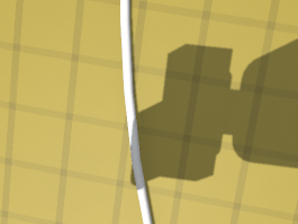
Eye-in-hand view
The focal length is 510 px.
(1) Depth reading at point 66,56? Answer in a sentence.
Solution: Looking through the camera, point 66,56 is about 17.4 centimeters away.
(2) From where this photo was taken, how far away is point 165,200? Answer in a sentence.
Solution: The z-distance from the camera to point 165,200 is 17.9 centimeters.
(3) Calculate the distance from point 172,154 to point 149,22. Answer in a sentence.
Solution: As the crow flies, point 172,154 to point 149,22 is 4.5 centimeters.
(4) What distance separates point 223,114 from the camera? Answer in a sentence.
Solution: Measured from the camera, point 223,114 is 16.7 centimeters away.
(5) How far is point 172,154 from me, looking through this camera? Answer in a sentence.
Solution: Point 172,154 lies at roughly 17.4 centimeters from the camera.
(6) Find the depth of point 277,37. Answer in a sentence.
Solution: The camera depth at point 277,37 is 15.8 centimeters.
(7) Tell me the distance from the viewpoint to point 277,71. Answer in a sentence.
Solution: The camera sees point 277,71 at a depth of 16.0 centimeters.
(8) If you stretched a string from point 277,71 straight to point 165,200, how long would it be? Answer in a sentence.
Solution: From point 277,71 to point 165,200 it is 5.9 centimeters.
